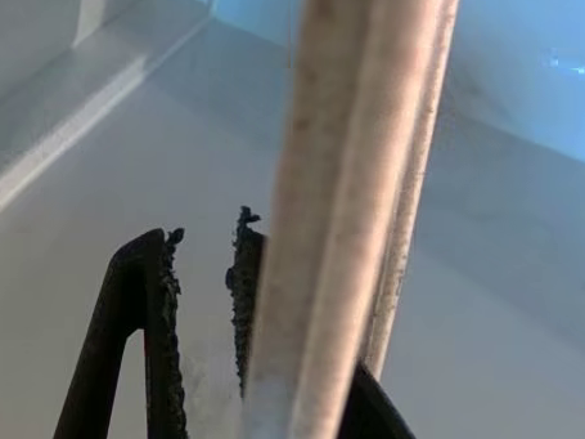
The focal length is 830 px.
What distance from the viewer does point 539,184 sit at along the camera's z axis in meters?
0.623

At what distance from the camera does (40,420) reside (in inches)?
13.01

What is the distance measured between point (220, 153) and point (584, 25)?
27.5cm

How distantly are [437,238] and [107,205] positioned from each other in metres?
0.203

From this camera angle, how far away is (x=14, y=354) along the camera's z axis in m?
0.352

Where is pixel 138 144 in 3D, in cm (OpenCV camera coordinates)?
(-9.6, -4.6, 51.1)

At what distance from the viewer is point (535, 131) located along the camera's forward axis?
2.197 feet

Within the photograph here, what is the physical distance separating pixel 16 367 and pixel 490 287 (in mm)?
283

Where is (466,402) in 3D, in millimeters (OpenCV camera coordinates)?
(83, 90, 426)

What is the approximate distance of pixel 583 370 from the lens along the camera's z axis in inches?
18.70

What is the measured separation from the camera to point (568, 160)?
26.16 inches

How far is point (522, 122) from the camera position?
2.194 feet

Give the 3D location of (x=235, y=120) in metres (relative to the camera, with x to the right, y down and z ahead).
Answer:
(-0.040, -0.066, 0.570)

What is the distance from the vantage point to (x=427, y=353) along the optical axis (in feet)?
1.465

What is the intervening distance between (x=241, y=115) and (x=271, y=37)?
0.137 m

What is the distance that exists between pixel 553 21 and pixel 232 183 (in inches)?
10.70

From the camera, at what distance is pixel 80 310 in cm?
38.5
